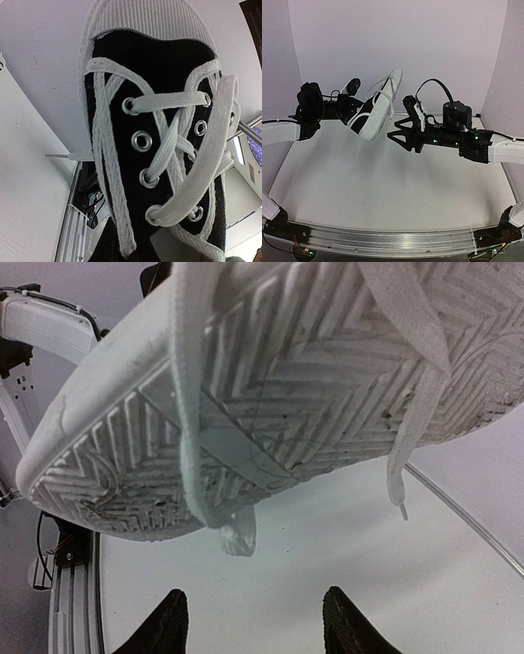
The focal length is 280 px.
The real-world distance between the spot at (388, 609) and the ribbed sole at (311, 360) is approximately seventeen inches.
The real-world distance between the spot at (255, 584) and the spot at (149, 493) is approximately fifteen inches.
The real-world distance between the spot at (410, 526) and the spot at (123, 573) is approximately twenty-one inches.
